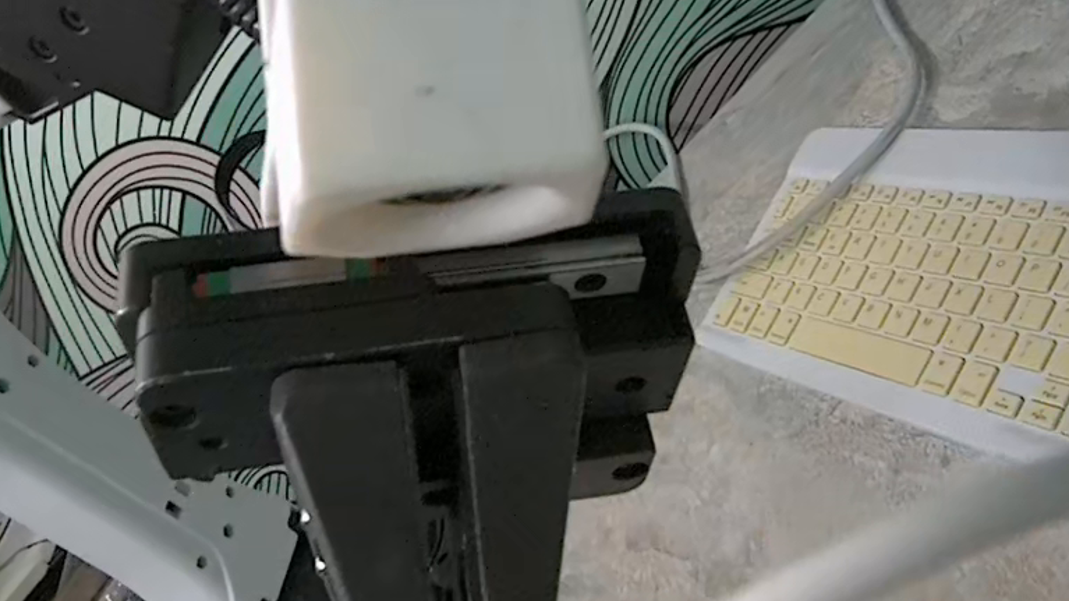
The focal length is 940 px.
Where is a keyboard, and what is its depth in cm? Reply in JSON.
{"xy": [983, 296], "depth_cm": 42.4}
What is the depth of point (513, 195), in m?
0.10
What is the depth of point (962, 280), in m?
0.44
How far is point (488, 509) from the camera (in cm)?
15.1
